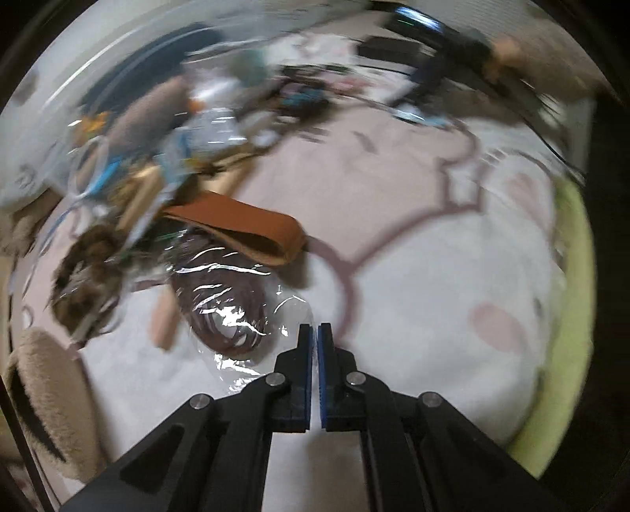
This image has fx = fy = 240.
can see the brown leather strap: yes
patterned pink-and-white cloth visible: yes
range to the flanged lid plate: not found
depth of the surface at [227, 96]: 23.9 centimetres
